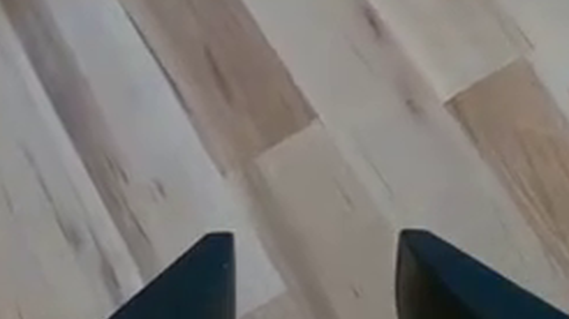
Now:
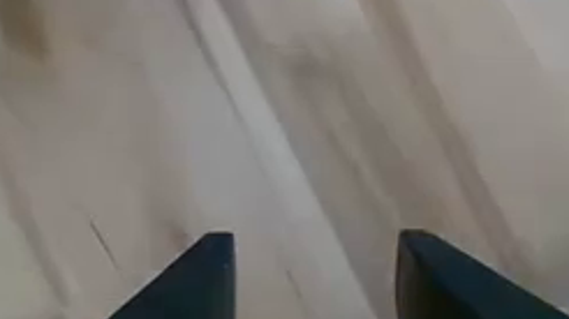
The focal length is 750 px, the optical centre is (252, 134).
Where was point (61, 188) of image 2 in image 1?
out of view
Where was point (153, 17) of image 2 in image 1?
[83, 299]
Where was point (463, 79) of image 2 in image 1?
out of view
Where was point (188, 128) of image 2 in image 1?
out of view
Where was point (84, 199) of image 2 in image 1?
out of view
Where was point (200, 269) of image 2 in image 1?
on the gripper
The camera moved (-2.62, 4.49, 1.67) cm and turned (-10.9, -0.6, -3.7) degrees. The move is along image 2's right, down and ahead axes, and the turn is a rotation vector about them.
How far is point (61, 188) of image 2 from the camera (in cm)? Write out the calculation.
In image 1: out of view, so can't triangulate
Estimated depth ≈ 25.6 cm
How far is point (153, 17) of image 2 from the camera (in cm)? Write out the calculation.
In image 1: (83, 299)
Lens distortion: small
With the camera's turn undone = (83, 299) rotated by (10.9, 0.6, 3.7) degrees = (89, 143)
Shift in y = 143 − 17 = 126 px
Pixels from centre = 143 − 134 = 9 px
Depth = (focal length × move down − pixels from centre × move ahead) ÷ shift = (750 × 4.49 − 9 × 1.67) ÷ 126 = (3367.5 − 15.03) ÷ 126 = 3352.47 ÷ 126 = 26.6 cm
